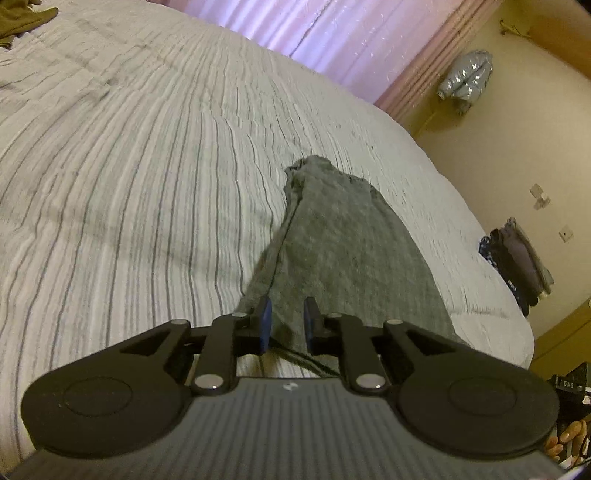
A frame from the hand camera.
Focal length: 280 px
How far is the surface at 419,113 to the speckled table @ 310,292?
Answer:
not in the image
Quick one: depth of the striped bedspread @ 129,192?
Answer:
18.1 centimetres
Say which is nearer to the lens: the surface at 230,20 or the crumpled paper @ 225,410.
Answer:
not visible
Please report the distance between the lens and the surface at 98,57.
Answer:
29.0 centimetres
